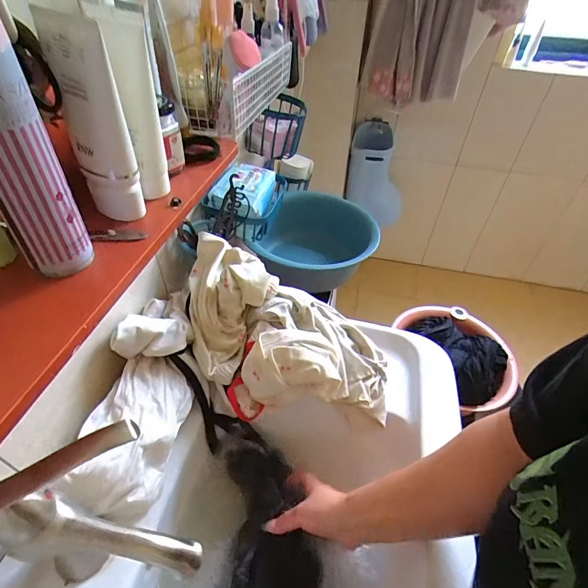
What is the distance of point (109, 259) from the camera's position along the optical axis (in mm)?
301

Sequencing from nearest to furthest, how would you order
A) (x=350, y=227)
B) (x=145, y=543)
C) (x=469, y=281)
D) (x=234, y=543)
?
1. (x=145, y=543)
2. (x=234, y=543)
3. (x=350, y=227)
4. (x=469, y=281)

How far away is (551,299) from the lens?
195.1 cm

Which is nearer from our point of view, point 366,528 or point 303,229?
point 366,528

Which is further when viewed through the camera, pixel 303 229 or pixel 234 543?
pixel 303 229

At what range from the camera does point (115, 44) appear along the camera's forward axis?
280 millimetres

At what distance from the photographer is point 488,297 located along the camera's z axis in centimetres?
205.9

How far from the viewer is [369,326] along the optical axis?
1.993ft

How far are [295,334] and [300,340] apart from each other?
0.014 metres

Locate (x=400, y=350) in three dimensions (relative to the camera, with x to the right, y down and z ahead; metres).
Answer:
(0.173, 0.092, 0.595)

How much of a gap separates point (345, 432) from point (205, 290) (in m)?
0.289

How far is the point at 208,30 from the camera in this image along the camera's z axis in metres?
0.514

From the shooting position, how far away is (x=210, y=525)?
0.465m

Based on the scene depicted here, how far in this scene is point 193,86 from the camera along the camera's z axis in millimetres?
468

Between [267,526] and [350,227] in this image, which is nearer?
[267,526]

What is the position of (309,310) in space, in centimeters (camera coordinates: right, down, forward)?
(2.2, 2.4, 53.9)

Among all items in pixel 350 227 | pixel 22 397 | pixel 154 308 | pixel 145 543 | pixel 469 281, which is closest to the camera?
pixel 22 397

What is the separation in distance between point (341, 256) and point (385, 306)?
1.243 meters

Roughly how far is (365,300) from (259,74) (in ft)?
5.772

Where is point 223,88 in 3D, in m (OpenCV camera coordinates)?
(-0.086, -0.251, 0.447)

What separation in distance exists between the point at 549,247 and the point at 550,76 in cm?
83.7

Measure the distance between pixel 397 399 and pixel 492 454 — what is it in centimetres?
25.1

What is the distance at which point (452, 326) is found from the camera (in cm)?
99.7
